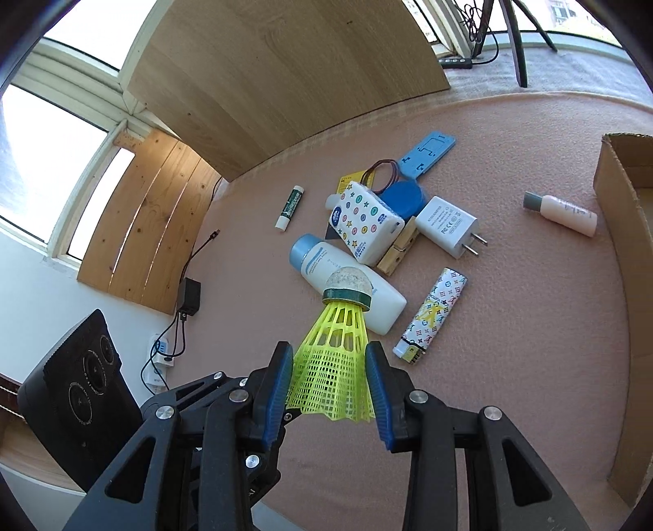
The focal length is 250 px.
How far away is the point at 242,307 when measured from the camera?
357 millimetres

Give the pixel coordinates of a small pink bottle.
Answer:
[563, 213]

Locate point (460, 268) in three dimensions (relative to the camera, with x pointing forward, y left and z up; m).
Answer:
(0.189, -0.110, 0.012)

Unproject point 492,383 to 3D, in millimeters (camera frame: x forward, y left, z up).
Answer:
(144, -120, -73)

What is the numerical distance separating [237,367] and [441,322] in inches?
10.71

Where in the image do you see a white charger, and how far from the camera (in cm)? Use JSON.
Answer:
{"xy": [447, 231], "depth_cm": 18.2}

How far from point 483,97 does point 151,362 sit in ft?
2.426

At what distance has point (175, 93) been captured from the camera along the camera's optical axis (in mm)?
340

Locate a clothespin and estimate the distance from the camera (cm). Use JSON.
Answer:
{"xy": [398, 251], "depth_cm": 21.8}

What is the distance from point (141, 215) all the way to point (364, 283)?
23.92 inches

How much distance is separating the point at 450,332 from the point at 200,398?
7.27 inches

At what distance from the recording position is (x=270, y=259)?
1.149 ft

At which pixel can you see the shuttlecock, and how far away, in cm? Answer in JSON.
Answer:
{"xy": [339, 335], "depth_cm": 12.2}

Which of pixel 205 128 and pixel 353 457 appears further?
pixel 205 128

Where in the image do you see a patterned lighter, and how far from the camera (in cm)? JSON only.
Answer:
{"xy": [433, 315], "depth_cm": 18.2}

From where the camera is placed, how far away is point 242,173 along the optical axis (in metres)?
0.547

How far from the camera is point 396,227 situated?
211 mm

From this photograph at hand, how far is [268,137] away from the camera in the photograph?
0.435 meters

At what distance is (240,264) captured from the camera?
0.399 meters

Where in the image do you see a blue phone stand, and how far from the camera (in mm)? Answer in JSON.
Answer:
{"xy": [429, 153], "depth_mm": 235}

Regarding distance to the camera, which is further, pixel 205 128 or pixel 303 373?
pixel 205 128

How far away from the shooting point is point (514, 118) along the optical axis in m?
0.181

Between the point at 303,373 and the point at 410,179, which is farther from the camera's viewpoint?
the point at 410,179
